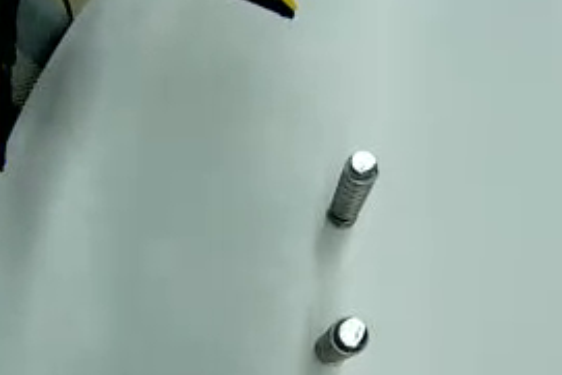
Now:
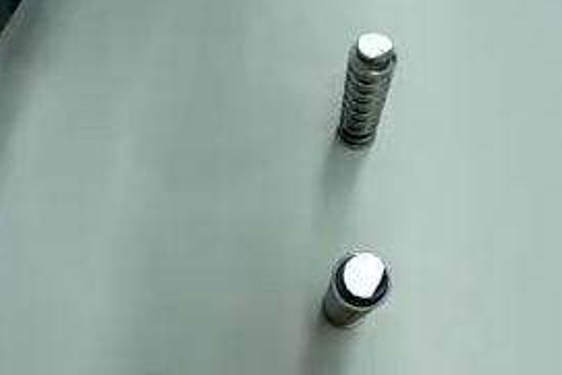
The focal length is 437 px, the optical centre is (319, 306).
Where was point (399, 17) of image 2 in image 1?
[384, 98]
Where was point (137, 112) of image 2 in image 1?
[166, 180]
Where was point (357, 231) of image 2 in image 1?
[343, 294]
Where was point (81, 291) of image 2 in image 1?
[119, 327]
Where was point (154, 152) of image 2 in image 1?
[181, 216]
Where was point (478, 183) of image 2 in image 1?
[437, 254]
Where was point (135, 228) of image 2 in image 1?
[166, 280]
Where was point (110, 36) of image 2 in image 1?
[139, 103]
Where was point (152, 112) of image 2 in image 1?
[178, 181]
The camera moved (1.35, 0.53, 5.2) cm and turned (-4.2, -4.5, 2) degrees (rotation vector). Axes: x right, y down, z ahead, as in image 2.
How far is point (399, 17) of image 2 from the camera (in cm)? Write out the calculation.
In image 1: (384, 98)
Lens distortion: too large to triangulate
Depth: about 18.9 cm
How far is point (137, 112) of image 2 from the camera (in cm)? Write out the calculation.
In image 1: (166, 180)
Lens distortion: too large to triangulate
Depth: about 17.7 cm
